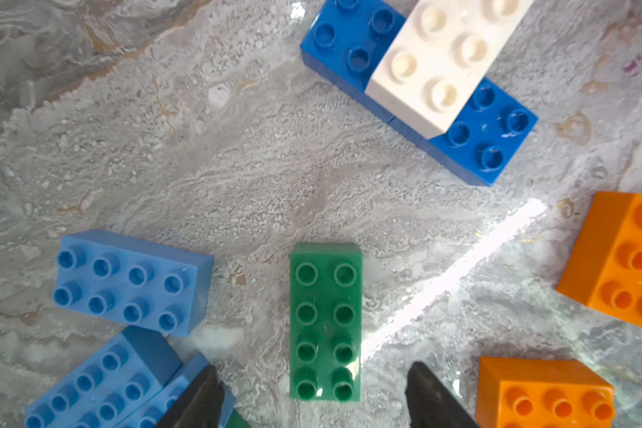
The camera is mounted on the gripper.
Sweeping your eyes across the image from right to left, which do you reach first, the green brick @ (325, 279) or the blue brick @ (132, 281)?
The green brick
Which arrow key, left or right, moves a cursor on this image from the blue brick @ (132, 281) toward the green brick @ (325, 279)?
Right
